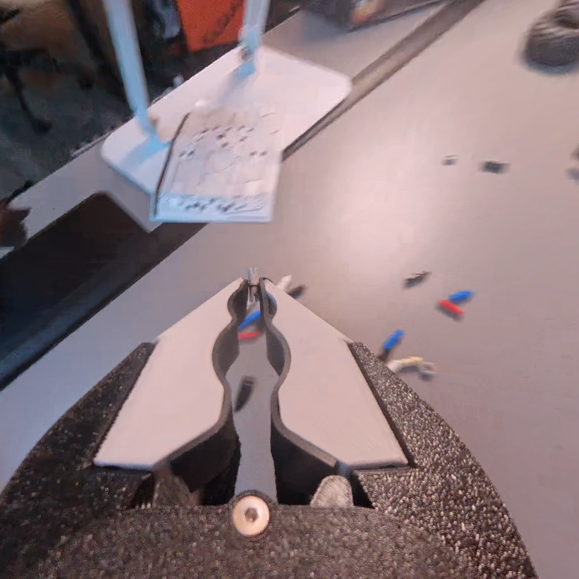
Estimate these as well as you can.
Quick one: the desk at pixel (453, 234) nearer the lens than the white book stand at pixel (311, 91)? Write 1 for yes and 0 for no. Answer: 1
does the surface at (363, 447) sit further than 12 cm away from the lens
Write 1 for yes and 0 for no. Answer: 0
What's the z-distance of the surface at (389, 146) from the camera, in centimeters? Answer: 30.3 cm
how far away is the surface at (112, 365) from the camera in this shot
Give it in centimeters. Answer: 20.7 cm
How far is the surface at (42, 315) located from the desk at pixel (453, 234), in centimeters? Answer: 32.2 cm
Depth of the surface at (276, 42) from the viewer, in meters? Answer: 0.405 m
